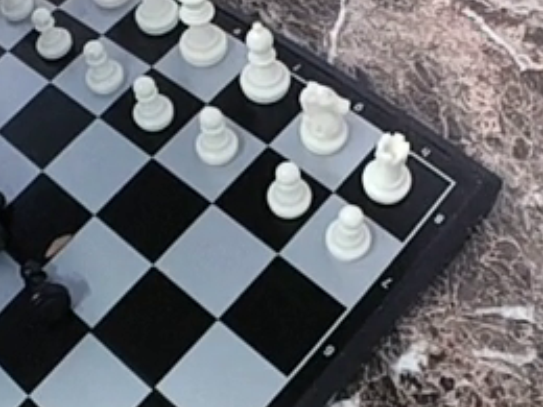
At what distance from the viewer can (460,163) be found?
267 millimetres

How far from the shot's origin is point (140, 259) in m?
0.254

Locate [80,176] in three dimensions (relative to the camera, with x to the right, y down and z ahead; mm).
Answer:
(-74, -11, 272)

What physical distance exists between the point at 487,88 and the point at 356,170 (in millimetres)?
81

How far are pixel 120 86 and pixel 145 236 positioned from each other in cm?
7.1

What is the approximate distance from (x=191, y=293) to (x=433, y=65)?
0.148 meters

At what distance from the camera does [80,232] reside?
0.260m

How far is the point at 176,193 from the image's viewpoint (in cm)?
26.6

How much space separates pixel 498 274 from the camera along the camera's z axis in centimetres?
26.3

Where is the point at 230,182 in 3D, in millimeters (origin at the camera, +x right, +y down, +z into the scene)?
(-15, -8, 266)

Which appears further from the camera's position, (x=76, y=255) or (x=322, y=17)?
(x=322, y=17)

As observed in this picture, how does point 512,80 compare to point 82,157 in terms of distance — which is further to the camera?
point 512,80

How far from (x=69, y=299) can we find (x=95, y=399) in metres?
0.037

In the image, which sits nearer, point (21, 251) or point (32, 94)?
point (21, 251)

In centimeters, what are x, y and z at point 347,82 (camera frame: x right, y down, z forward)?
(3.1, -4.9, 28.5)

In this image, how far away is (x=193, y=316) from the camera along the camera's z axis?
0.244m

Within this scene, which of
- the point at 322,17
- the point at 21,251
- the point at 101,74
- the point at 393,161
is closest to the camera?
the point at 393,161

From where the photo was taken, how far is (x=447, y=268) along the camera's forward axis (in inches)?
10.44

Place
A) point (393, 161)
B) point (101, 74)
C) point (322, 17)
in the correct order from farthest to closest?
point (322, 17) → point (101, 74) → point (393, 161)

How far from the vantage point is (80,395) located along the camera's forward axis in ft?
0.763

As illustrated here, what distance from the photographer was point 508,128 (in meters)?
0.292

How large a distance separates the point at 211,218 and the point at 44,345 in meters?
0.076

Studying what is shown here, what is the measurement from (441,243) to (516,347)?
48mm
